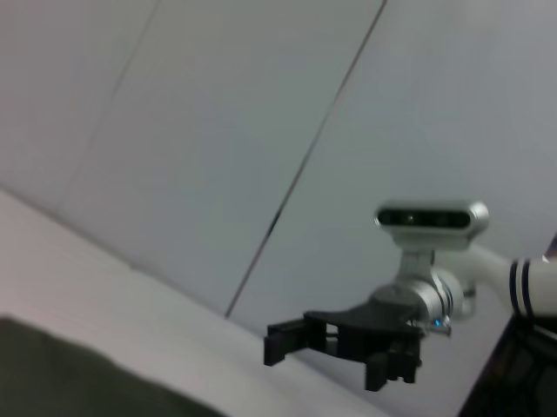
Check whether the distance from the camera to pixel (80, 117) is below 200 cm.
Yes.
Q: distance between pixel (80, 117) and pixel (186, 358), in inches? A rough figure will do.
22 in.
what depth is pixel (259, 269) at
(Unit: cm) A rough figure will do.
91 cm.
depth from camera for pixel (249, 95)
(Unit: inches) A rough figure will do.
37 in.
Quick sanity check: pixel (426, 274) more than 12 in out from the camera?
Yes.
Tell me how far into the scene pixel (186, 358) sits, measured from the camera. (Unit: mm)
659 mm.
